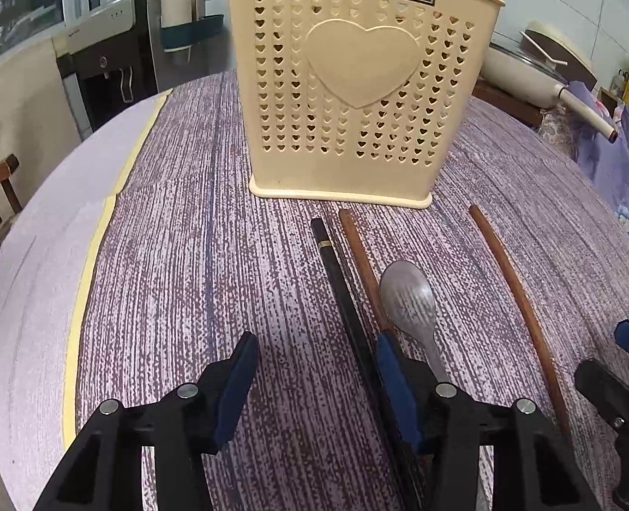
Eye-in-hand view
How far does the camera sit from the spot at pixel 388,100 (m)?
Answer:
approx. 0.133 meters
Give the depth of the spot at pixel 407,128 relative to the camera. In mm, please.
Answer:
approx. 148 millimeters
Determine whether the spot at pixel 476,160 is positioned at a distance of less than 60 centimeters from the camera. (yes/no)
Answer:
yes
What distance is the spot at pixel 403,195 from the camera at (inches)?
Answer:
approx. 7.3 inches
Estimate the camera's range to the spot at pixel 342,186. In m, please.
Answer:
approx. 0.184 meters
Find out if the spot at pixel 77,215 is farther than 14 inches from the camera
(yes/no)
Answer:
no
